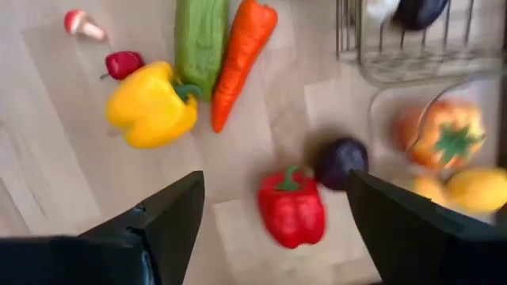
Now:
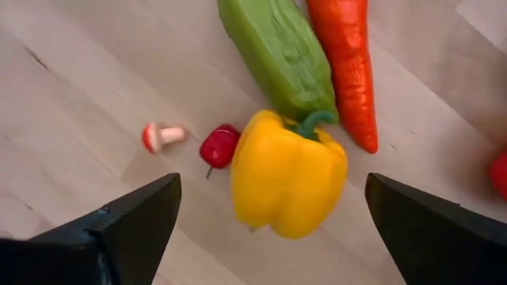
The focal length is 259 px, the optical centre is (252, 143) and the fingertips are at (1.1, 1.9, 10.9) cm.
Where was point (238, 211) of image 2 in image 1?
[106, 112]
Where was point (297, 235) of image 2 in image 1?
[134, 146]
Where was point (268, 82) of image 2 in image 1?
[179, 49]
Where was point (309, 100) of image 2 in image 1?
[195, 75]
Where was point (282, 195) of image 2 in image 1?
[140, 116]
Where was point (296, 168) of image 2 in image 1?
[158, 106]
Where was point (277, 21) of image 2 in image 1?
[205, 20]
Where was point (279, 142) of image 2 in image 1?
[158, 85]
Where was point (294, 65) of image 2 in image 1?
[198, 50]
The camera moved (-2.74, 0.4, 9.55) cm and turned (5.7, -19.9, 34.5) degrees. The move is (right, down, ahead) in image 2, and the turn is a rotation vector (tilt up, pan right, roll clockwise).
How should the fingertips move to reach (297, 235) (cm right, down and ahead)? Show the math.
In image 1: (134, 146)
Lens distortion: small
With the camera's turn undone = (134, 146) rotated by (-5.7, 19.9, -34.5) degrees = (253, 206)
Shift in x = 253 - 297 = -44 px
Pixels from centre = 253 - 252 = 1 px
Depth = (focal length * move right - pixels from centre * move ahead) / shift = (259 * (-2.74) - 1 * 9.55) / (-44) = (-709.66 - 9.55) / (-44) = -719.21 / (-44) = 16.3 cm
Right of the camera = (x - centre x) * depth / focal length = (297 - 252) * 16.3 / 259 = 2.8 cm
Down from the camera = (y - centre y) * depth / focal length = (235 - 143) * 16.3 / 259 = 5.8 cm
From the fingertips = (right, down, depth) - fingertips = (2.8, 5.8, 16.3) - (1.1, 1.9, 10.9) = (1.7, 3.9, 5.4) cm
Would the fingertips close on that exact spot? no
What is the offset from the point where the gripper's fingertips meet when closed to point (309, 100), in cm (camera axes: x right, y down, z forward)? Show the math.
In image 1: (195, 75)
Lens distortion: small
With the camera's turn undone = (195, 75) rotated by (-5.7, 19.9, -34.5) degrees = (261, 119)
Shift in x = 261 - 309 = -48 px
Pixels from centre = 261 - 252 = 9 px
Depth = (focal length * move right - pixels from centre * move ahead) / shift = (259 * (-2.74) - 9 * 9.55) / (-48) = (-709.66 - 85.95) / (-48) = -795.61 / (-48) = 16.6 cm
Right of the camera = (x - centre x) * depth / focal length = (309 - 252) * 16.6 / 259 = 3.7 cm
Down from the camera = (y - centre y) * depth / focal length = (100 - 143) * 16.6 / 259 = -2.8 cm
From the fingertips = (right, down, depth) - fingertips = (3.7, -2.8, 16.6) - (1.1, 1.9, 10.9) = (2.6, -4.7, 5.7) cm
Would the fingertips close on that exact spot? no
